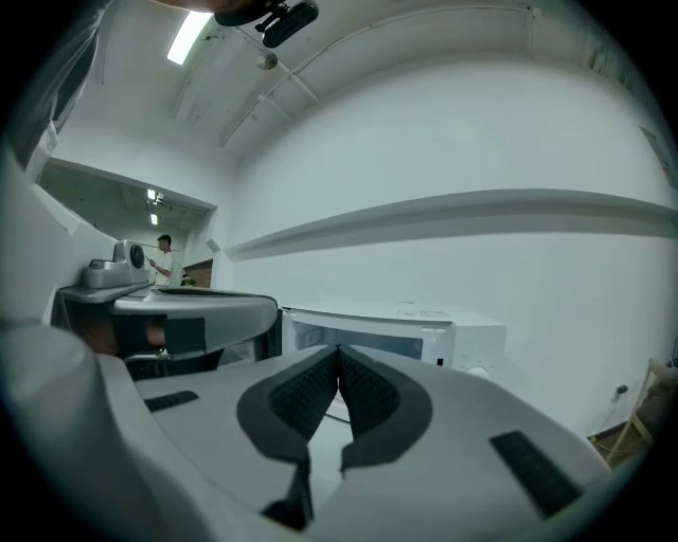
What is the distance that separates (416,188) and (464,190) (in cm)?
20.6

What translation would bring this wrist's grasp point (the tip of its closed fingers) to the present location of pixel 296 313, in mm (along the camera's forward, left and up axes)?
(214, 83, -38)

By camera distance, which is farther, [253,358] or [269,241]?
[269,241]

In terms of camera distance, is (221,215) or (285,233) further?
(221,215)

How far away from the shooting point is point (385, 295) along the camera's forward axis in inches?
31.33

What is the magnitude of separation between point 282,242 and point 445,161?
124.3cm

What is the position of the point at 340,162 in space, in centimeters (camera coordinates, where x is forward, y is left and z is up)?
(89.4, -0.8, 67.8)

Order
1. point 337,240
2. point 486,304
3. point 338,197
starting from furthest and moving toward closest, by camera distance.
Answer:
1. point 337,240
2. point 338,197
3. point 486,304

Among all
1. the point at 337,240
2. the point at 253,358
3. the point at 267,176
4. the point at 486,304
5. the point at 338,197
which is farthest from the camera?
the point at 267,176

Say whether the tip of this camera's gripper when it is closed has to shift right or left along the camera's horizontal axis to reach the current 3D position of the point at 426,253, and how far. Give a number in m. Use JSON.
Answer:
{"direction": "right", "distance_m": 0.425}

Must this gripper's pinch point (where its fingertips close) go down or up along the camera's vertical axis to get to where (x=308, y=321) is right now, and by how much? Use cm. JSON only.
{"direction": "down", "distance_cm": 4.8}

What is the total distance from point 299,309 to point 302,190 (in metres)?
0.996

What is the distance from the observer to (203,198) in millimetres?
1611

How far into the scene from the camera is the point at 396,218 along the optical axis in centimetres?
80.7

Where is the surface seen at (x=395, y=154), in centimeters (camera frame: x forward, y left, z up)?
(70.4, -29.5, 60.9)

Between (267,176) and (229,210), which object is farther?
(229,210)

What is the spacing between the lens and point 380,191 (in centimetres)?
73.1

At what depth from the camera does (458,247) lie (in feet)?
2.074

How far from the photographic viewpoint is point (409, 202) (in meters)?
0.669

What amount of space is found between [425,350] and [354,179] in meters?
0.884

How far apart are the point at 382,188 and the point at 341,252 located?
432 mm

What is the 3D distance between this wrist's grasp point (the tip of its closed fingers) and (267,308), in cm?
5.3

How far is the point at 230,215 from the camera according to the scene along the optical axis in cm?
179.0

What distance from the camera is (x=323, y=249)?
3.445 feet

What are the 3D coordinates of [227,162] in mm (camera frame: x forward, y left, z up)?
(1785, 1635, 1572)

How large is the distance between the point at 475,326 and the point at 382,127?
3.654ft

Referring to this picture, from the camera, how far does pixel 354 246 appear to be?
92.8 cm
